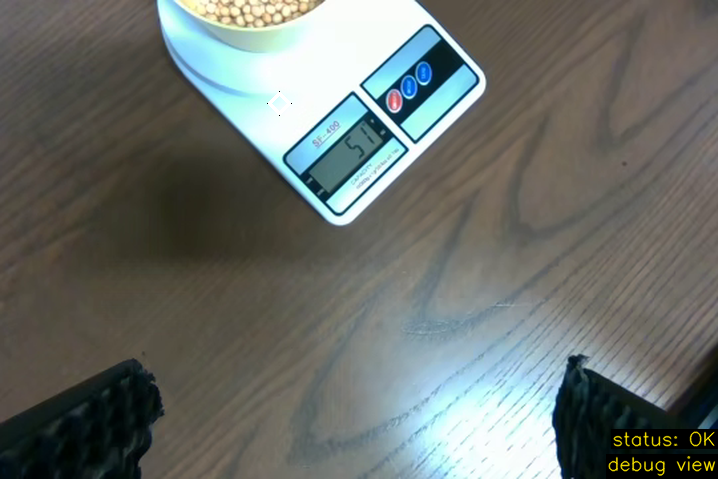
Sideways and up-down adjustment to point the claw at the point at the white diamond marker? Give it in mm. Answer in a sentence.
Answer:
To line the gripper up with the point at the white diamond marker, it should move 53 mm to the left and 27 mm up.
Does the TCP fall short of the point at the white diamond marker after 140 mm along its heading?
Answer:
yep
